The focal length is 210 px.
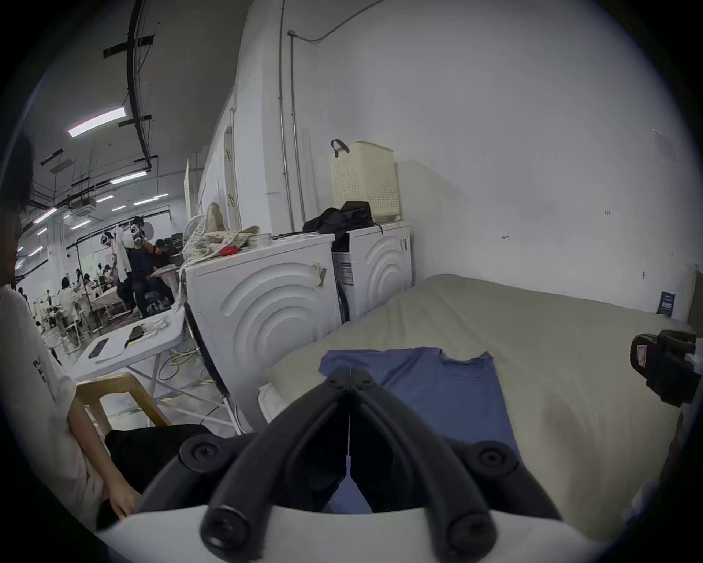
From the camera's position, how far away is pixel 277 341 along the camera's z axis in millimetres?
692

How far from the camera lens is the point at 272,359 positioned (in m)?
0.680

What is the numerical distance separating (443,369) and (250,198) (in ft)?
6.453

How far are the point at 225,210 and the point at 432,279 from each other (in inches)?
94.96

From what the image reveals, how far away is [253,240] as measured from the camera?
72.1cm

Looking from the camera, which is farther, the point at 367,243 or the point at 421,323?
the point at 367,243

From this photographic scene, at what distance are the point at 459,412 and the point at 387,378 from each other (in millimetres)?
197

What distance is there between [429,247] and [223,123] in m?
3.036

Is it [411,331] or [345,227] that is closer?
[411,331]

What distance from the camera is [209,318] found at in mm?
518

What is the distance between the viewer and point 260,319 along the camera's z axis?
2.098 feet

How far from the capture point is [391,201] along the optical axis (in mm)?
1244

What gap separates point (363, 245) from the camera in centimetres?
94.5

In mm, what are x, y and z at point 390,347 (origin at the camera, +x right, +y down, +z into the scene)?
(119, 202, 617)

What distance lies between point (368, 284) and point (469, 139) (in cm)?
104.7

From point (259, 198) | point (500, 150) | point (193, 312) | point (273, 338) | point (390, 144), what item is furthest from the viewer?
point (259, 198)

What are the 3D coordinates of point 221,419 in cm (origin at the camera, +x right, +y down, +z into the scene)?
(-71.8, 75.3, 83.3)

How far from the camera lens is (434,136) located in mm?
1031

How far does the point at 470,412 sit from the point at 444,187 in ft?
3.962

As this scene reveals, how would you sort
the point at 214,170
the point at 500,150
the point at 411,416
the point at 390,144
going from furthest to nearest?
the point at 214,170 > the point at 390,144 > the point at 500,150 > the point at 411,416

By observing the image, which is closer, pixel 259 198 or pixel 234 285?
pixel 234 285

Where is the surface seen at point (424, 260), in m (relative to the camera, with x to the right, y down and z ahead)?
(0.503, -0.152, 1.372)

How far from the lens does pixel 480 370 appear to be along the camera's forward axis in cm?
44.1
